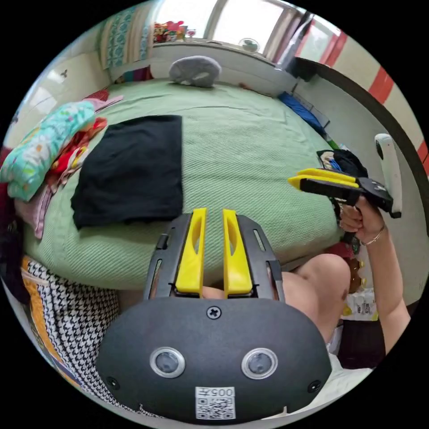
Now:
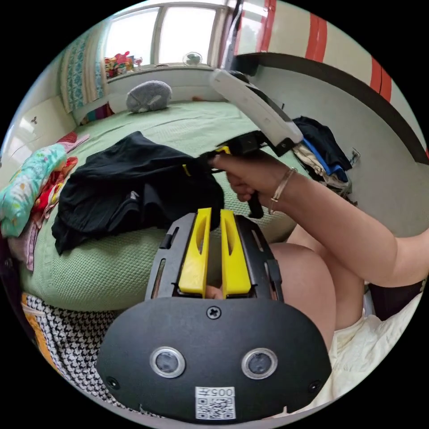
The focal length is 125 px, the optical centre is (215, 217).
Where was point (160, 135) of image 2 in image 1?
[203, 121]
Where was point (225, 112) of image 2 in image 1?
[271, 111]
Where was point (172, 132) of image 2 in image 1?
[216, 121]
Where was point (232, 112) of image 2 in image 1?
[278, 113]
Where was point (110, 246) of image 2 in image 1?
[137, 239]
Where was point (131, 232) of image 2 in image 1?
[162, 230]
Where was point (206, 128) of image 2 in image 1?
[251, 126]
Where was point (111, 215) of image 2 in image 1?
[143, 208]
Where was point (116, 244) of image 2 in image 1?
[144, 238]
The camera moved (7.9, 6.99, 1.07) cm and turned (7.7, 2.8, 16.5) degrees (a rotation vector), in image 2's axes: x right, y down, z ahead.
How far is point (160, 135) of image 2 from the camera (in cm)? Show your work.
Match in image 1: (203, 121)
Lens distortion: too large to triangulate
Depth by eye ≈ 49.3 cm
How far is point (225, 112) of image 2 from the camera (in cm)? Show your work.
Match in image 1: (271, 111)
Lens distortion: too large to triangulate
Depth by eye ≈ 86.1 cm
